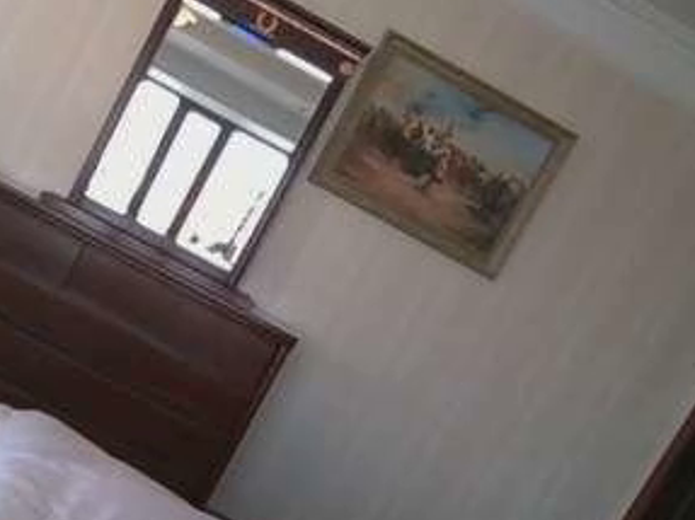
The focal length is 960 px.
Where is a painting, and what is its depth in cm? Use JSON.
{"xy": [432, 151], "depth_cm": 347.3}
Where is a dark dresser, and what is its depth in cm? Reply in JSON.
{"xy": [49, 310], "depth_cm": 309.3}
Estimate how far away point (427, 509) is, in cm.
372.6
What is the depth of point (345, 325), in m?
3.595
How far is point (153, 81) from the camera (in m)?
3.380
